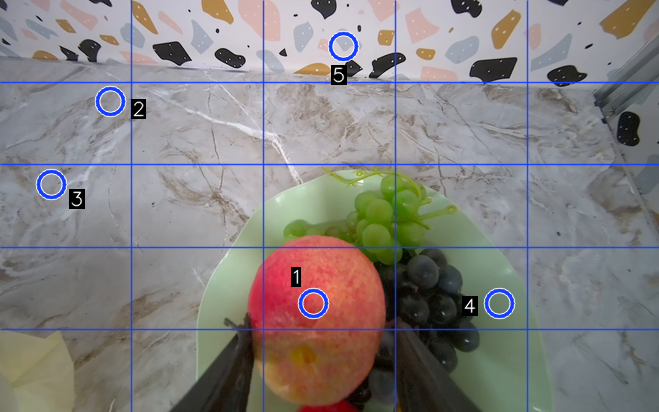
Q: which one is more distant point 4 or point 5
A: point 5
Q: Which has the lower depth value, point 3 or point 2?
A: point 3
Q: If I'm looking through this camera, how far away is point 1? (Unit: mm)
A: 84 millimetres
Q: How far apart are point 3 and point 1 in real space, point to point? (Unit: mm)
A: 394 millimetres
